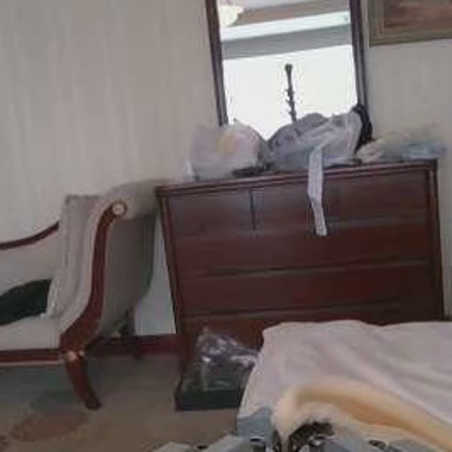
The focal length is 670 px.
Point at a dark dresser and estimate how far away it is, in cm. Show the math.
Location: (254, 270)
Edge pixels: (169, 277), (439, 240)
Apparent size = √((439 - 169)² + (277 - 240)²) = 273 px
Real size ≈ 115.3 cm
Depth = focal length × real size / apparent size = 670 × 115.3 / 273 = 283.0 cm
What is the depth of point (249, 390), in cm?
112.7
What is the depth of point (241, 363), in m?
2.87
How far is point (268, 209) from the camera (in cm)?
280.6
